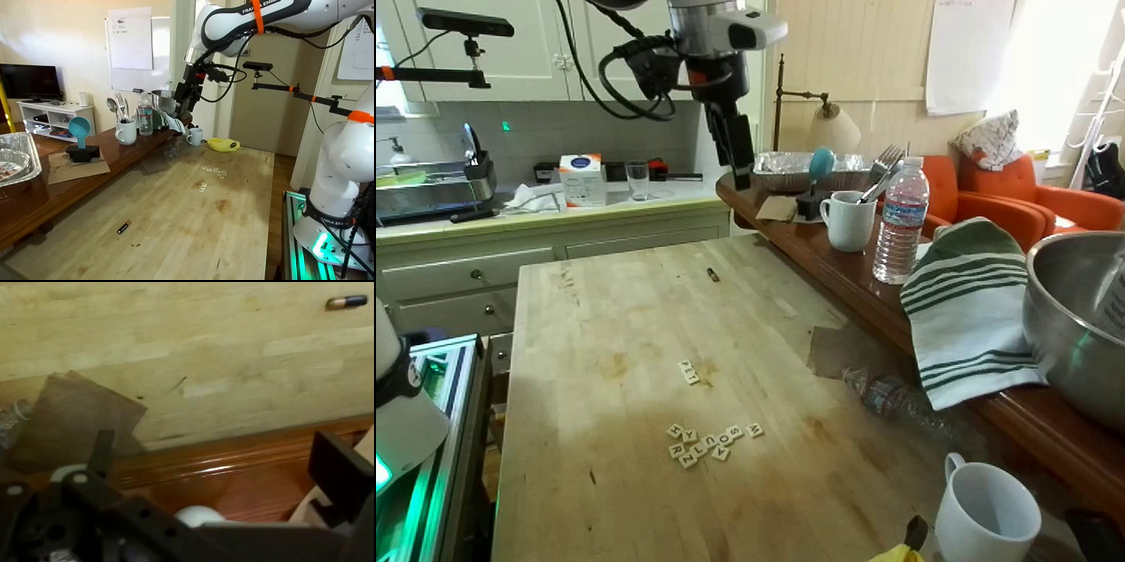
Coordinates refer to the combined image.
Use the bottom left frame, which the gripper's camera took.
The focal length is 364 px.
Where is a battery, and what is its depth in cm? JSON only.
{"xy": [347, 301], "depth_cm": 48.6}
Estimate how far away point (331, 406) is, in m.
0.586
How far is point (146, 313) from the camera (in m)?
0.456
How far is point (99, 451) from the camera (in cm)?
13.5
